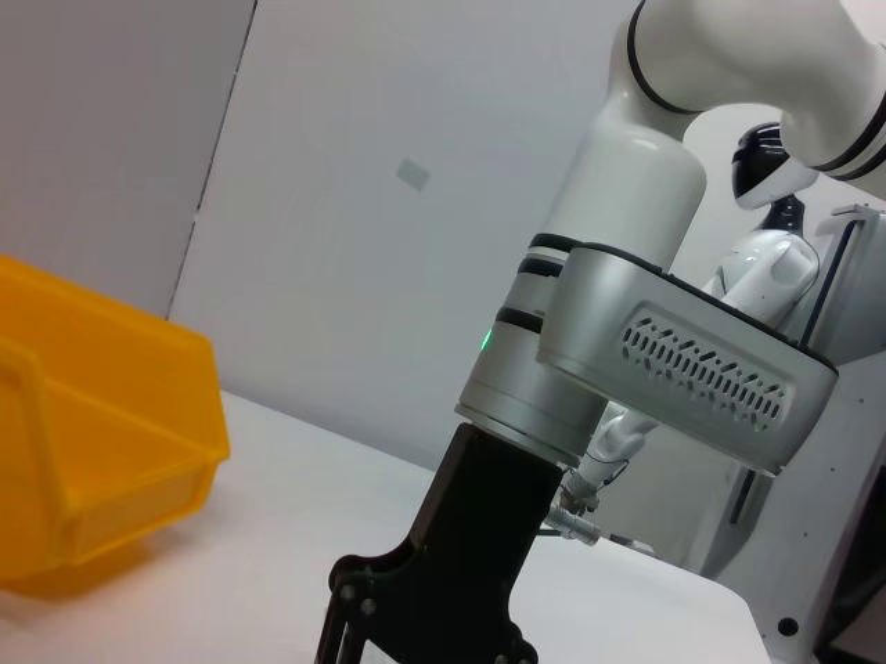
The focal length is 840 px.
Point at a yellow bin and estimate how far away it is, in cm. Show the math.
Location: (96, 458)
Endpoints: (114, 300), (114, 577)
Size in pixels = 577 − 300 = 277 px
True size ≈ 16.4 cm
Depth = focal length × true size / size in pixels = 840 × 16.4 / 277 = 49.7 cm
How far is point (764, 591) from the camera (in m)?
1.942
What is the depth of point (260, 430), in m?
0.761
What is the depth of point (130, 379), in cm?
51.0
